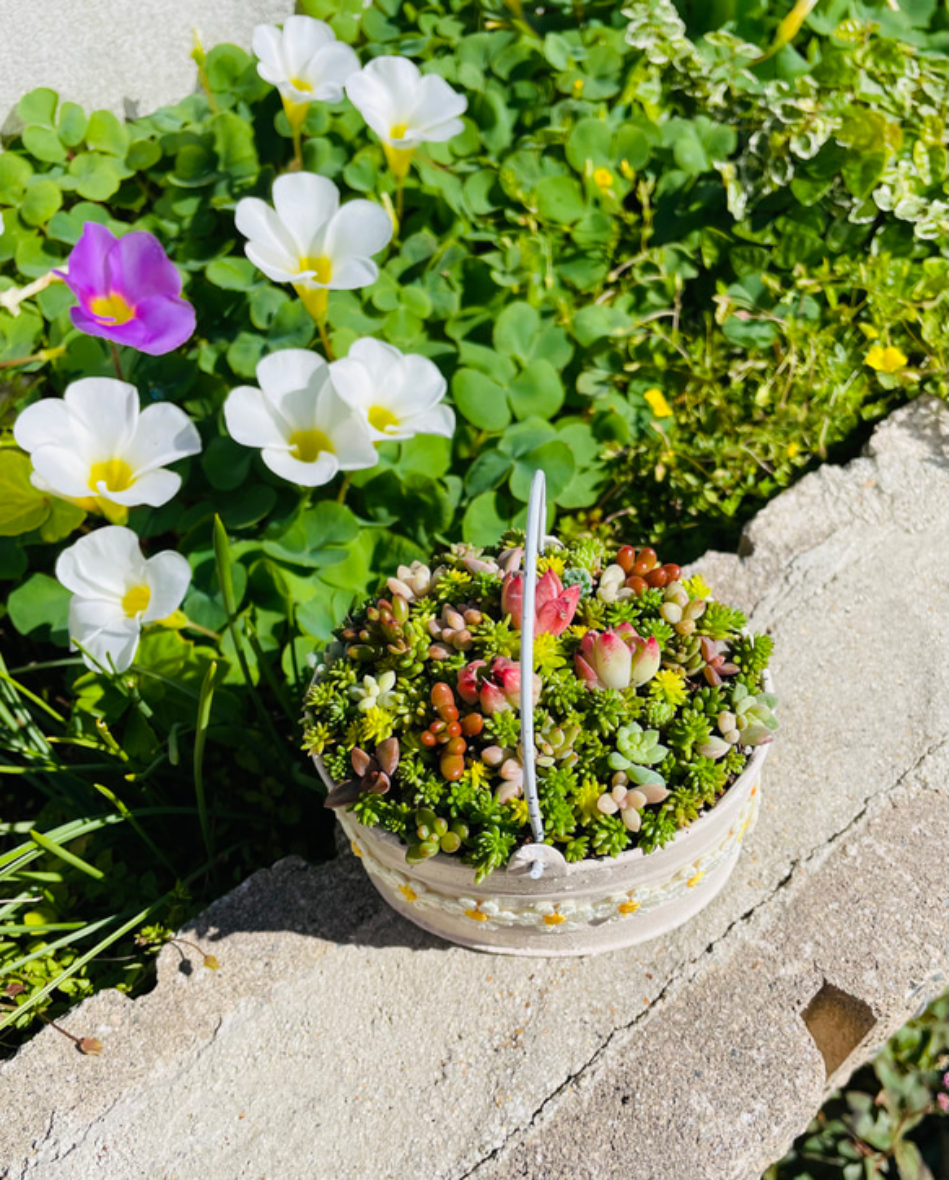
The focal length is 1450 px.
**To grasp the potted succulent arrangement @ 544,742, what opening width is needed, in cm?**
10.4 cm

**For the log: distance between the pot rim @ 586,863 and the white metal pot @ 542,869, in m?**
About 0.011 m apart.

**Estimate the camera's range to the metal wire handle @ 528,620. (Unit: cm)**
Around 28.9 cm.

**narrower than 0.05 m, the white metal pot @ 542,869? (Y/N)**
N

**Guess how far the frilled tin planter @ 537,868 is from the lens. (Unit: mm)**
The frilled tin planter @ 537,868 sits about 313 mm away.

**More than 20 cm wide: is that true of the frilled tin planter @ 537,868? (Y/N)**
N

